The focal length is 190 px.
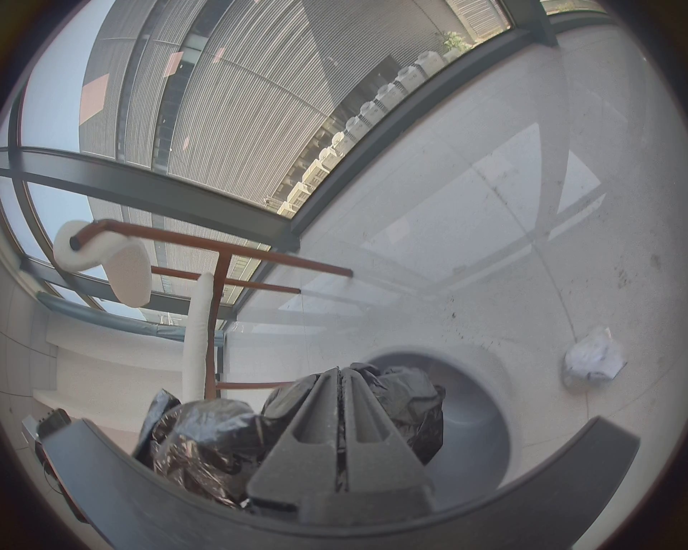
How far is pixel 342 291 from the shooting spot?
2.031 feet

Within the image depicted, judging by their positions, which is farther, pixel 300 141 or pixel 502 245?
pixel 300 141

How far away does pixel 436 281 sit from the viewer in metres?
0.39

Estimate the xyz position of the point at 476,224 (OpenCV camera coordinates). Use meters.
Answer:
(0.287, -0.114, 0.334)

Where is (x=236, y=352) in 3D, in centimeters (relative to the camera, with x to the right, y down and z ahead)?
(-105.8, 74.9, 162.3)

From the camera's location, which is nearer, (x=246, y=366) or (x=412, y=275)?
(x=412, y=275)

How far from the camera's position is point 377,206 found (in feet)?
1.83

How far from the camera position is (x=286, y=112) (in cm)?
48.5

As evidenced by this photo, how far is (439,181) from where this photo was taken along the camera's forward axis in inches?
16.10

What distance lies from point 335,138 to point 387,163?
224mm

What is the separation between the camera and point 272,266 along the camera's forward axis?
1.13m

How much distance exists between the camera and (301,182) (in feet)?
2.46

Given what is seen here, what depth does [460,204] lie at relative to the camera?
0.36 meters

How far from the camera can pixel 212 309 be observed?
372 millimetres

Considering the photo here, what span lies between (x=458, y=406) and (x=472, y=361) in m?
0.10

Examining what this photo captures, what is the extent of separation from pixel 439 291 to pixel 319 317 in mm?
448

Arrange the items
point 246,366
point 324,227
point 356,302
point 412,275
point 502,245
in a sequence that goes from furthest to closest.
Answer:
1. point 246,366
2. point 324,227
3. point 356,302
4. point 412,275
5. point 502,245

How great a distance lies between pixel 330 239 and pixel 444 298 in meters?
0.48

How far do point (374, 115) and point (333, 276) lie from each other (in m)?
0.60

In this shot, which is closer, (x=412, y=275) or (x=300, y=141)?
(x=412, y=275)

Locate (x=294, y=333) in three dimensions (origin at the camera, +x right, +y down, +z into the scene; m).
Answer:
(-0.218, 0.255, 0.811)

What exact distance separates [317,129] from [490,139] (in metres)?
0.55

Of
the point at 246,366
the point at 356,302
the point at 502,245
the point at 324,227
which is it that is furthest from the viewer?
the point at 246,366
